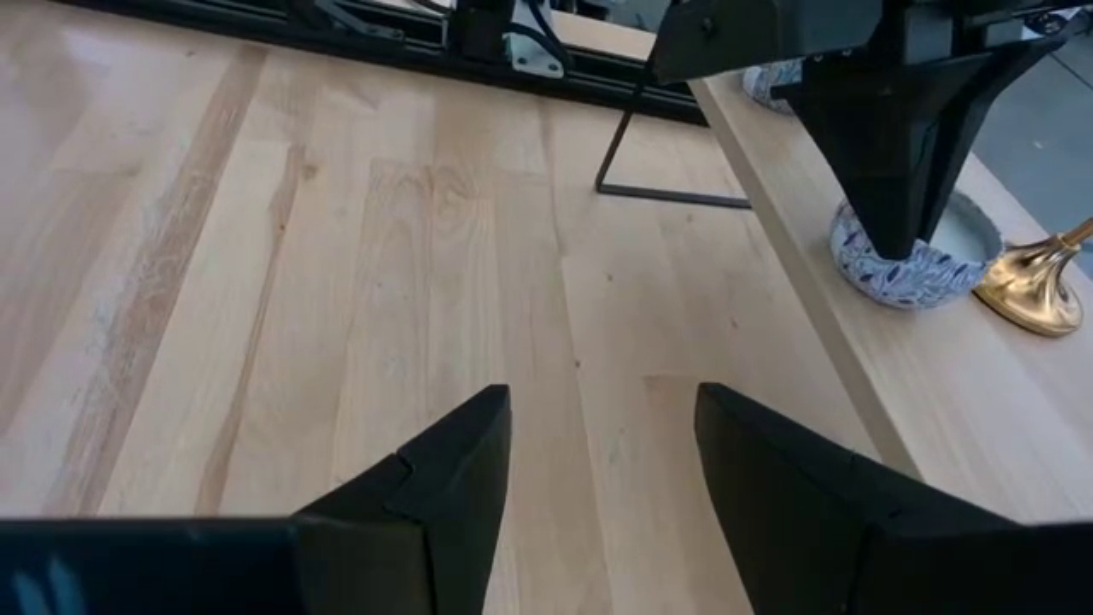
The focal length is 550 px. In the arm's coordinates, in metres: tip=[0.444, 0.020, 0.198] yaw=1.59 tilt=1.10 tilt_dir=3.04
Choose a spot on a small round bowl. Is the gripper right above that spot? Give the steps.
Small round bowl: at (919, 282)
Where the gripper would land: below the image
Offset right in the image ≈ 0.145 m
Offset up in the image ≈ 0.093 m
Image right, in the arm's axes = (cos(yaw), sin(yaw)) = (cos(1.59), sin(1.59)) = (-0.019, 1.000)
Image up, in the arm's axes = (-sin(yaw), cos(yaw)) = (-1.000, -0.019)
Move = offset right * image right + offset up * image up = 0.145 * (-0.019, 1.000) + 0.093 * (-1.000, -0.019) = (-0.096, 0.143) m
New position = tip + move = (0.444, 0.020) + (-0.096, 0.143) = (0.348, 0.163) m
Distance to move = sqrt((-0.096)^2 + 0.143^2) = 0.172 m
Lined up (within 0.02 m)? 0.172 >= 0.02, so no
